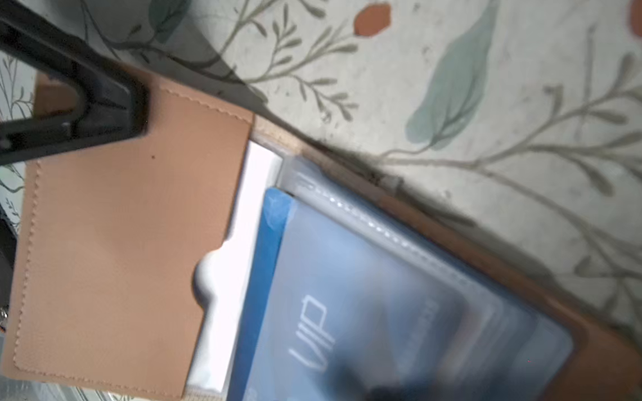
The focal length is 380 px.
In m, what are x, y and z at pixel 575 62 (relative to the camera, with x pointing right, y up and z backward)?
(0.044, 0.022, -0.065)

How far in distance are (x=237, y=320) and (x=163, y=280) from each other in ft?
0.09

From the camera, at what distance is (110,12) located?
0.469 feet

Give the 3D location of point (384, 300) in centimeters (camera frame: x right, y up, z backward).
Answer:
(1.4, -2.1, -8.5)

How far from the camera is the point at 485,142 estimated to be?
0.250 feet

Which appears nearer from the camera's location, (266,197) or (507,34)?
(507,34)

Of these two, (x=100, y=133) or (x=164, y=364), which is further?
(x=164, y=364)

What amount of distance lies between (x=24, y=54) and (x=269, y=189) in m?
0.07

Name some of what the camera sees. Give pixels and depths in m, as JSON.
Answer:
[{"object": "open card holder", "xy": [121, 255], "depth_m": 0.120}, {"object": "white card", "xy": [238, 255], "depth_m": 0.123}]

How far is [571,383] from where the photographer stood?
7.1 cm

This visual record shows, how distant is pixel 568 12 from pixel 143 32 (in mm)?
127

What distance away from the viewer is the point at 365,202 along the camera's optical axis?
0.283 feet

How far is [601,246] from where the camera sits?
0.07m

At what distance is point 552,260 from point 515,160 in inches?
0.79

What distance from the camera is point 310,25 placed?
95 millimetres

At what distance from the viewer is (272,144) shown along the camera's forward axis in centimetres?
10.7

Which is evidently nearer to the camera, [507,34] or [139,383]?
[507,34]

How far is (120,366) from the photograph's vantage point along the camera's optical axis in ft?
0.43
